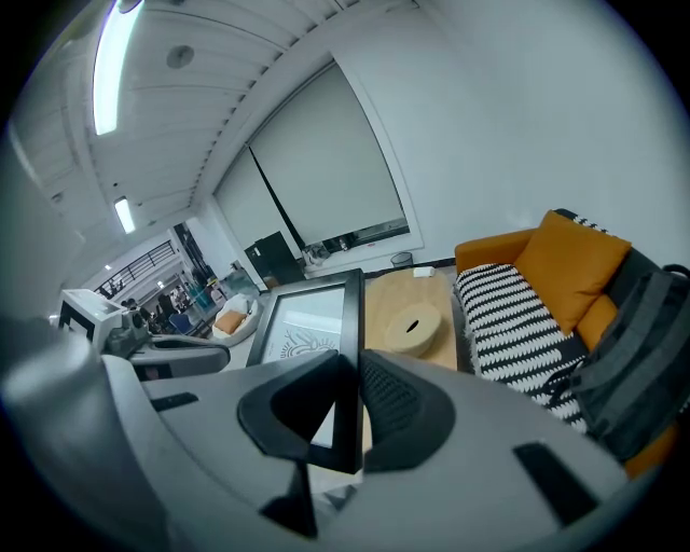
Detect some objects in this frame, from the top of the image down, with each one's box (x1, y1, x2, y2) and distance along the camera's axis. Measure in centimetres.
window blind: [251, 67, 403, 245]; 167.2 cm
window blind: [216, 150, 301, 258]; 263.9 cm
trash bin: [390, 252, 413, 268]; 163.8 cm
small white box: [413, 266, 436, 278]; 86.9 cm
white beanbag chair: [211, 294, 262, 347]; 238.0 cm
round beige box: [385, 303, 441, 357]; 51.2 cm
orange cushion: [213, 310, 247, 334]; 209.8 cm

